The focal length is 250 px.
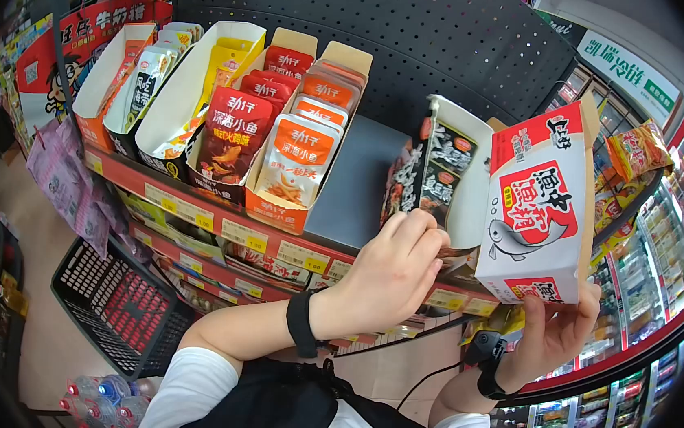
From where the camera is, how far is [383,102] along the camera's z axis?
1.387ft

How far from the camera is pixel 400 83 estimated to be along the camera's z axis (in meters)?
0.384

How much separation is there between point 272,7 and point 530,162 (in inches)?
16.96

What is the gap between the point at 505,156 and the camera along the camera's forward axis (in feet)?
0.706

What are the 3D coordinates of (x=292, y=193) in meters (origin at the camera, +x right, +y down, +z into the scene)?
(-0.056, -0.023, 0.278)

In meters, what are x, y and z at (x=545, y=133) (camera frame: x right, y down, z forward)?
(0.204, -0.077, 0.179)

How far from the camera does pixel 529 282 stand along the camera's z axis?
14.0 centimetres

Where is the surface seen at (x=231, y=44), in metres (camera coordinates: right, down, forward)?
(-0.164, -0.249, 0.284)

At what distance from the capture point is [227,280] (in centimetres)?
47.3

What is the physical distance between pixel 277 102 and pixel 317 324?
0.802 feet

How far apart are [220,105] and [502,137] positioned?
1.015 feet

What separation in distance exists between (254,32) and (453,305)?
478 millimetres

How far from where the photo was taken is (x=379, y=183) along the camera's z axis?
357 mm

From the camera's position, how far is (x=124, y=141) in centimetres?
21.7

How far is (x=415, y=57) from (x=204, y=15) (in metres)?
0.407

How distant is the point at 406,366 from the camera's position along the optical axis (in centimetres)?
130.3

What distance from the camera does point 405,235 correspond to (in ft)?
0.670

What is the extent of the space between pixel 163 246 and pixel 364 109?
0.524m
